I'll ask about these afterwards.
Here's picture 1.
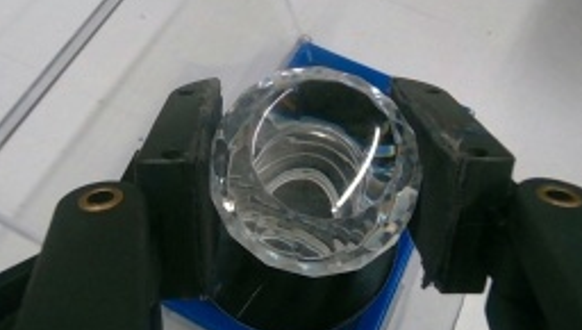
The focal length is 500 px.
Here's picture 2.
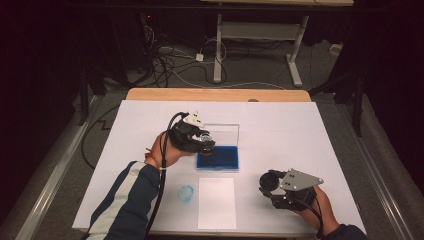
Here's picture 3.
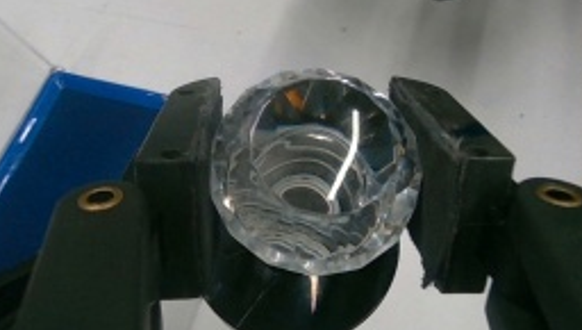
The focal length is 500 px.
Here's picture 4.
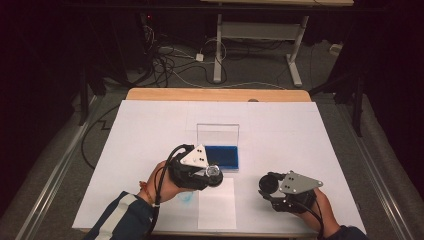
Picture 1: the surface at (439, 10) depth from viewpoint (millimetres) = 259
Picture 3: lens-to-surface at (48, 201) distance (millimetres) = 217
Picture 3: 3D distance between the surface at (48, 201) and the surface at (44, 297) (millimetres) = 178
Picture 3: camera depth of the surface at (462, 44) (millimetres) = 268
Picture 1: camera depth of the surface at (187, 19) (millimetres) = 256
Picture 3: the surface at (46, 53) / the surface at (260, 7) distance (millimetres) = 124
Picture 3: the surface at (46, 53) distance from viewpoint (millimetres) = 274
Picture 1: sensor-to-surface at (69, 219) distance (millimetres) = 71
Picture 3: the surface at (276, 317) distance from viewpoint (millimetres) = 107
